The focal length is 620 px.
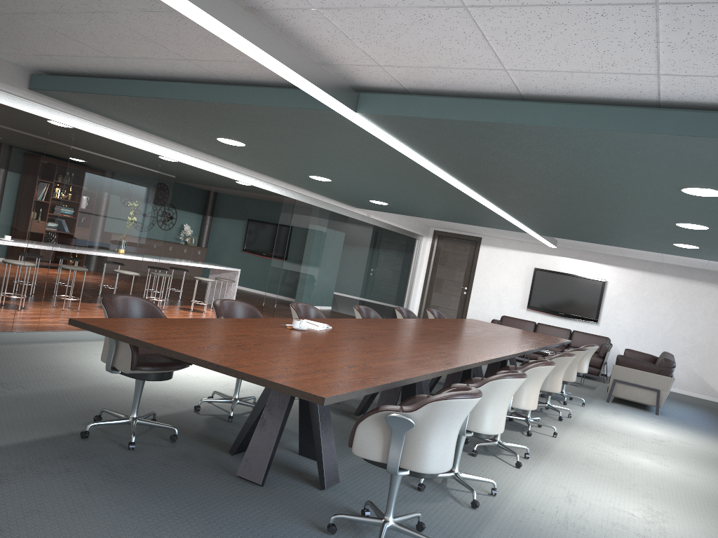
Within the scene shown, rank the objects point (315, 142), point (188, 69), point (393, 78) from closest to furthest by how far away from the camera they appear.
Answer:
point (393, 78), point (188, 69), point (315, 142)

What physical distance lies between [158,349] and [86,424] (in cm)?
131

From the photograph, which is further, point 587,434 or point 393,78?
point 587,434

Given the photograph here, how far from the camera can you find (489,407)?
344 cm

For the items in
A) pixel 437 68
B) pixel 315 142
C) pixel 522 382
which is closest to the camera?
pixel 437 68

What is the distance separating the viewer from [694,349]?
1075cm

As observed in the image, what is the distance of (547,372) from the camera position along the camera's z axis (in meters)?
4.41

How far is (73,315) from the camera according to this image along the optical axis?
5659 mm

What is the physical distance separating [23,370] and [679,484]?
4920 mm

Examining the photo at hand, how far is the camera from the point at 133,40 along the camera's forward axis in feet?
11.4

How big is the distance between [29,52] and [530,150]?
3.40 metres

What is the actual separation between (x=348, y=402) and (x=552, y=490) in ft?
6.32

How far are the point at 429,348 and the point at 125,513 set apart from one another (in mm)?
2325

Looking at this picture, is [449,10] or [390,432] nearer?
[449,10]

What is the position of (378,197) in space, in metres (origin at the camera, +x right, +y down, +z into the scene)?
(0.24, -0.89, 7.69)

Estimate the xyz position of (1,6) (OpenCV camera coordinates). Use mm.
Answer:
(-1913, -1406, 3330)

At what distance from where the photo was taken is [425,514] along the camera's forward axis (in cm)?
319

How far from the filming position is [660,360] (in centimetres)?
806

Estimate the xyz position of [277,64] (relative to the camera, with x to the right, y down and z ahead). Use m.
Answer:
(-0.37, -0.93, 2.82)

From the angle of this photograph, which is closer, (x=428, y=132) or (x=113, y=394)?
(x=428, y=132)

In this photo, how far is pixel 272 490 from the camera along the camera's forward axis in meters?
3.12

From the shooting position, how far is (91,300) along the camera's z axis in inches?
229

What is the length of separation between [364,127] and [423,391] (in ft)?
6.80
